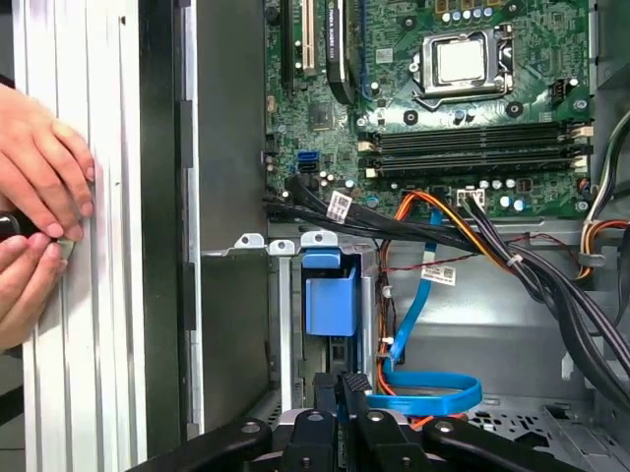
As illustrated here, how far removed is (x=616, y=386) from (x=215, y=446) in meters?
0.187

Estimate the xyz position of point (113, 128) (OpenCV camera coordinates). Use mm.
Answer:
(-204, -116, 396)

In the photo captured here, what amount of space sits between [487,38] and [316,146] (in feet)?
0.497

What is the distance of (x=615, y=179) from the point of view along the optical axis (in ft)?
0.890

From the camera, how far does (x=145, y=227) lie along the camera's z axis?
0.182 m

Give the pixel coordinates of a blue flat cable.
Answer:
(428, 404)

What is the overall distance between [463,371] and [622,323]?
125 millimetres

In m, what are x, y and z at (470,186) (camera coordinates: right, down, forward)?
(0.112, -0.040, 0.278)

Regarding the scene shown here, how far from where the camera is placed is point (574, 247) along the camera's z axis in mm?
285

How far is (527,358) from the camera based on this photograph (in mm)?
305

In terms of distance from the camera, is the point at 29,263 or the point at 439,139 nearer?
the point at 439,139

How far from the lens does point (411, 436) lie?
0.109 m

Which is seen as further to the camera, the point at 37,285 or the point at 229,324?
the point at 37,285

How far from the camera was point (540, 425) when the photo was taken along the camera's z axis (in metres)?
0.280

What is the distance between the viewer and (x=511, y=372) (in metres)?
0.308

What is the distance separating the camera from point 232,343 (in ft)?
0.872

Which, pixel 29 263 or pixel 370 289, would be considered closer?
pixel 370 289

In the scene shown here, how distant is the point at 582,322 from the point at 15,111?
493 mm
